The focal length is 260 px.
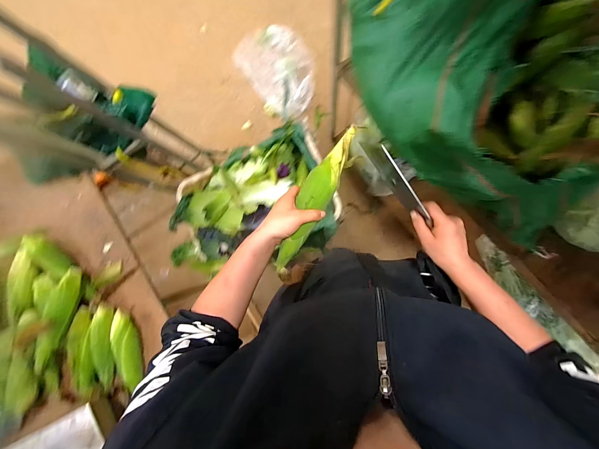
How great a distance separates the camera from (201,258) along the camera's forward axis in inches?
45.66

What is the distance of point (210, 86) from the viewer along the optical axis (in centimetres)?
156.2

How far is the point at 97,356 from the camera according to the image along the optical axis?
2.376ft

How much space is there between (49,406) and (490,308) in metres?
1.158

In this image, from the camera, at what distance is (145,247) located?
5.073ft

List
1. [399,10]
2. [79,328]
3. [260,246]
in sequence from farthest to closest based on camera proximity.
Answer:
1. [79,328]
2. [399,10]
3. [260,246]

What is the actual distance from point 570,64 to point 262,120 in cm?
130.2

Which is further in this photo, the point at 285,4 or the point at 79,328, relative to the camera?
the point at 285,4

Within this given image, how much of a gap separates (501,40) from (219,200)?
3.404ft

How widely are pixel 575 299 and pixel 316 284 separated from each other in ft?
2.519

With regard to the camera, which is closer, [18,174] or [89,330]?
[89,330]

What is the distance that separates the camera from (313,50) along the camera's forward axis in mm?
1426

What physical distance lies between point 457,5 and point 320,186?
0.438 m

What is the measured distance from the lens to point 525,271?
0.695 metres

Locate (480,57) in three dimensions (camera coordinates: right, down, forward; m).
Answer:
(0.354, -0.327, 0.516)

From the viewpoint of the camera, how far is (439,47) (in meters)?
0.543

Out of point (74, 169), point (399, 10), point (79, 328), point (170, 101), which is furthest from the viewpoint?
point (170, 101)

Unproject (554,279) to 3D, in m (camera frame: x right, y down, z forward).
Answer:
(0.715, 0.153, 0.740)

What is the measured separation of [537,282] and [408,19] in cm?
72.3

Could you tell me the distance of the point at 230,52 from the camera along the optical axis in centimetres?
155.2

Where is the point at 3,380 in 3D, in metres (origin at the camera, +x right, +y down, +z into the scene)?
(-0.812, 0.428, 0.724)

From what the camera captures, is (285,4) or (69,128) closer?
(69,128)

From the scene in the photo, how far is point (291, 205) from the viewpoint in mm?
510
